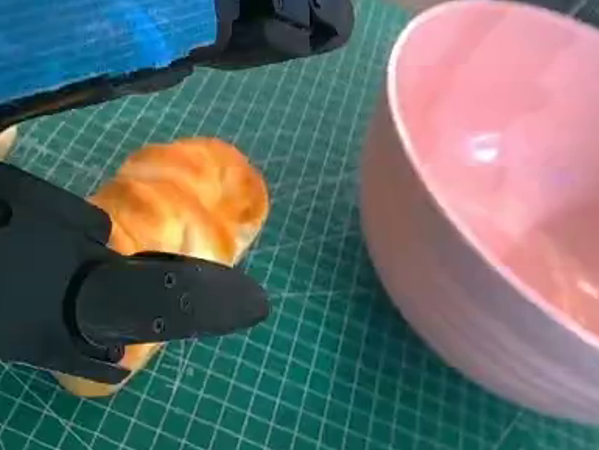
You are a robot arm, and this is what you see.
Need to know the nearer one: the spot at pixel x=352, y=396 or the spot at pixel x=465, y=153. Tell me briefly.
the spot at pixel x=352, y=396
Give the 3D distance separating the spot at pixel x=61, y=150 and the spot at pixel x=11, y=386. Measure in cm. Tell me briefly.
roughly 11.0 cm
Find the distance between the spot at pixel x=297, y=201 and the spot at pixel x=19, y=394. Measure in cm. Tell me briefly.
roughly 15.3 cm
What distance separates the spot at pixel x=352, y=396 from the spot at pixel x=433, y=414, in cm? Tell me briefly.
Approximately 3.5 cm.
